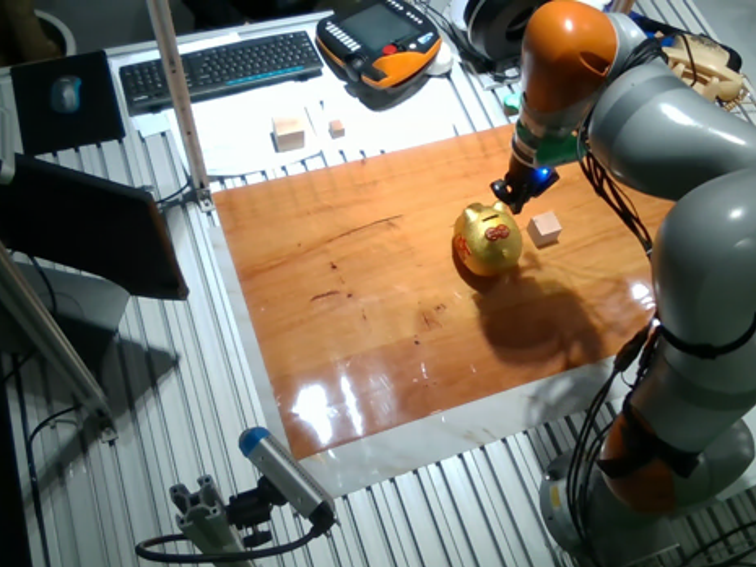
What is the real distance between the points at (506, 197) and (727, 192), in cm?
56.9
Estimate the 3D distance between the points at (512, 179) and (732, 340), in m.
0.54
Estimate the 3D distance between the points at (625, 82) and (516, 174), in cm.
36.4
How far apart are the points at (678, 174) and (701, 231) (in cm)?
14.4
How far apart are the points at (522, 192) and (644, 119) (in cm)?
44.0
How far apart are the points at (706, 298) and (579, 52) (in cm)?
39.3
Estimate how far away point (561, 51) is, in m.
0.95
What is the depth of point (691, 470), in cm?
92.1
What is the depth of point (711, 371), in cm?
82.6
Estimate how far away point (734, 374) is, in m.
0.82
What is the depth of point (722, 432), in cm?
88.9
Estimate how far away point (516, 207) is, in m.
1.32
